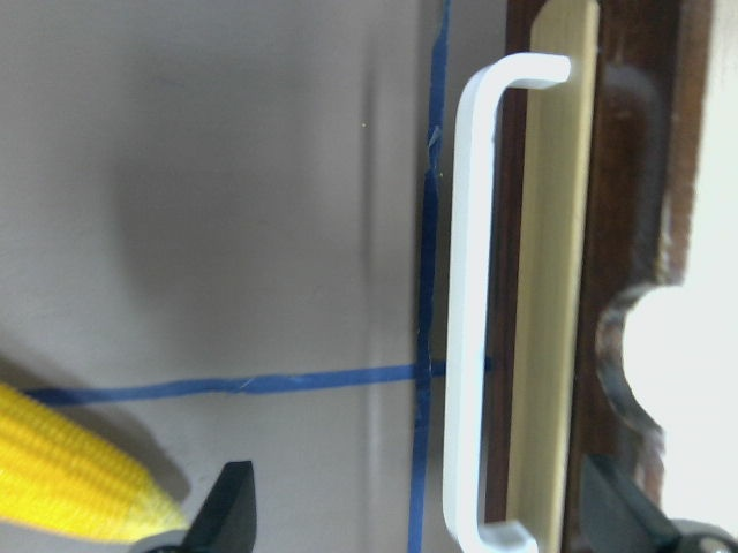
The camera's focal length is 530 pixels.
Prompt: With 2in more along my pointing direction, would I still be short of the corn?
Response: yes

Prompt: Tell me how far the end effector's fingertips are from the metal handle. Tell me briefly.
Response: 5.0in.

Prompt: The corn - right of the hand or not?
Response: no

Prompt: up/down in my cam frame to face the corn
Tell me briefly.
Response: That's a move down.

